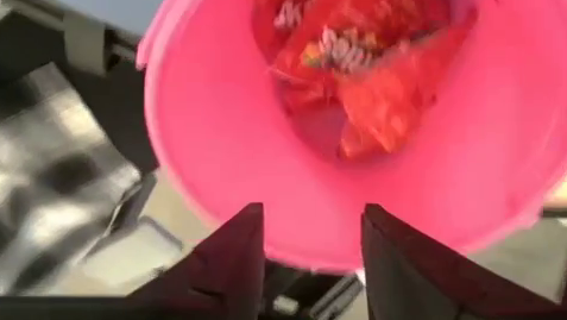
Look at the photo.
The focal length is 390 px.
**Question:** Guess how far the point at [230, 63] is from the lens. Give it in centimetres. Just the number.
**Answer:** 16

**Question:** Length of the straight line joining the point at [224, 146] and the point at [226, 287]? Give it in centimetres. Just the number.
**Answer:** 11

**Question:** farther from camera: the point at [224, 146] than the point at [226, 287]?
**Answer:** Yes.

